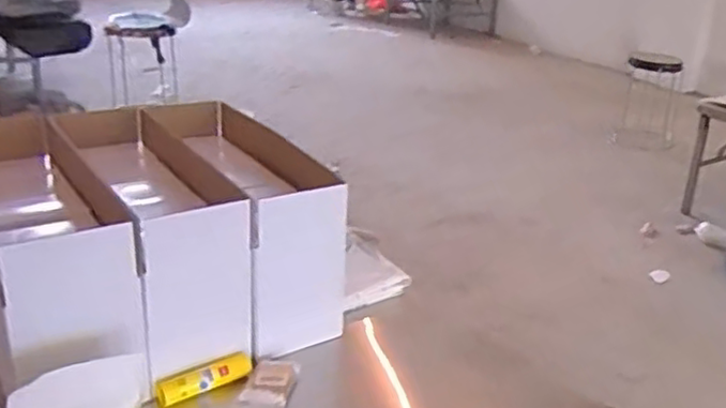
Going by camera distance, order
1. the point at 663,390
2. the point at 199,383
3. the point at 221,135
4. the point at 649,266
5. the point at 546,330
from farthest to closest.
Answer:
1. the point at 649,266
2. the point at 546,330
3. the point at 663,390
4. the point at 221,135
5. the point at 199,383

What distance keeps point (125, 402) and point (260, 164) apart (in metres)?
0.55

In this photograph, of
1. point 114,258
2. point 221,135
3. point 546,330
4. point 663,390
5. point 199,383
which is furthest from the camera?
point 546,330

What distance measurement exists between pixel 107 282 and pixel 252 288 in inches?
7.13

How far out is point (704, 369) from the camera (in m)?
2.05

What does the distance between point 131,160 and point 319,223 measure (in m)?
0.48

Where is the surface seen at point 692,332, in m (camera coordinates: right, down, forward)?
(1.085, 0.428, 2.168)

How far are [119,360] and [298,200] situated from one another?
0.883ft

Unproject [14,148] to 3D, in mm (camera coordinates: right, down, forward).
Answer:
(-520, -86, 1159)

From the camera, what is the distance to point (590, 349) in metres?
2.13

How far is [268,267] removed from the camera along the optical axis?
0.95m

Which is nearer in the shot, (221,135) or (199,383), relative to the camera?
(199,383)

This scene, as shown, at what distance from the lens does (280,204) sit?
2.988ft

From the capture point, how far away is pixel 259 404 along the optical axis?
0.91m

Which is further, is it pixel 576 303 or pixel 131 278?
pixel 576 303

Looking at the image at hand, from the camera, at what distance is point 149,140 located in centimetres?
125.5

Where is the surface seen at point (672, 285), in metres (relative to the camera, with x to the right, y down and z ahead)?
(1.108, 0.295, 2.358)

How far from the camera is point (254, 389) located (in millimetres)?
926

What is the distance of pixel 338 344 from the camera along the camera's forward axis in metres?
1.06

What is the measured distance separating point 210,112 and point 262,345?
46.6cm

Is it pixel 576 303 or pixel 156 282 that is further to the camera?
pixel 576 303

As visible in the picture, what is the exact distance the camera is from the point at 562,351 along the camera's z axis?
2.10 m

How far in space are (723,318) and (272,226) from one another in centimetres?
185.4
